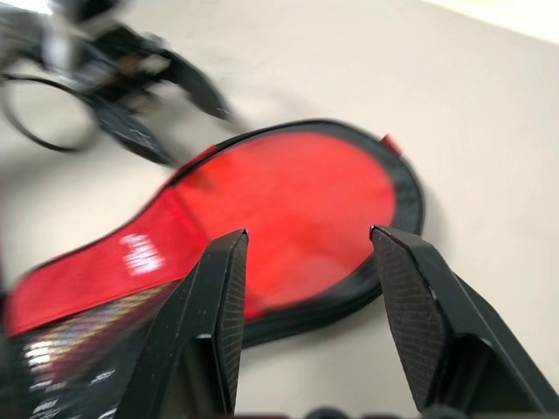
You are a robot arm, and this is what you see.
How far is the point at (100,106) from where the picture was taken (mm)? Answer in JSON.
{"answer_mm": 255}
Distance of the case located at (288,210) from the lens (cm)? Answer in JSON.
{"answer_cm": 24.7}
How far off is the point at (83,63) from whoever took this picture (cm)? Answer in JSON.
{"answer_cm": 24.4}
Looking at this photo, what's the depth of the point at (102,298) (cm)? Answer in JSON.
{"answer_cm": 21.1}
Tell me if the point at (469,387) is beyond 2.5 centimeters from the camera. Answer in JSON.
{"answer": true}
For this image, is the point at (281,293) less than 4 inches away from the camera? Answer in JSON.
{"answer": false}
